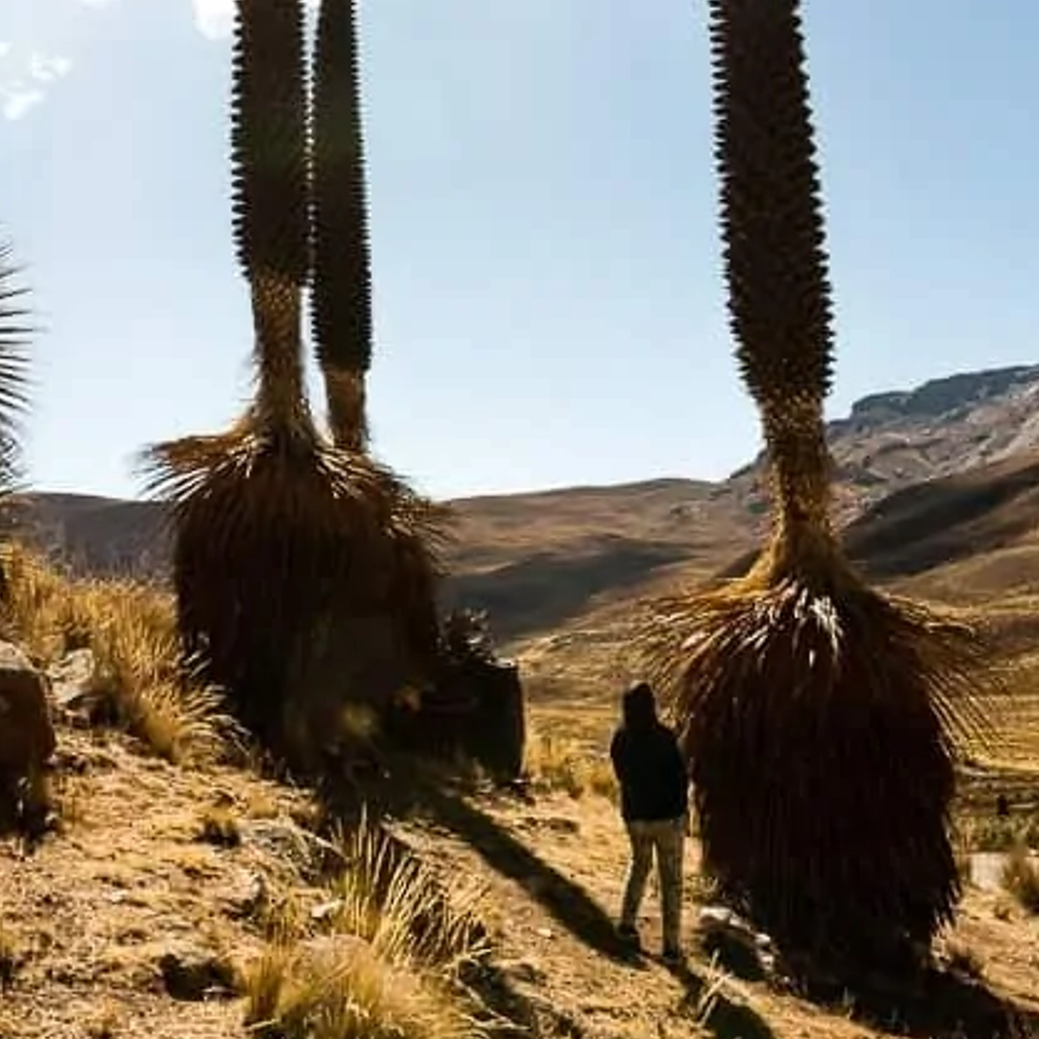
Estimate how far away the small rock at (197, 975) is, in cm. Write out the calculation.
Endpoints: (158, 975), (238, 976)
Actual size ≈ 33.2 cm
Apparent size = √((238 - 158)² + (976 - 975)²) = 80 px
Focal length ≈ 1540 px
Distance = focal length × actual size / apparent size = 1540 × 33.2 / 80 = 639.1 cm
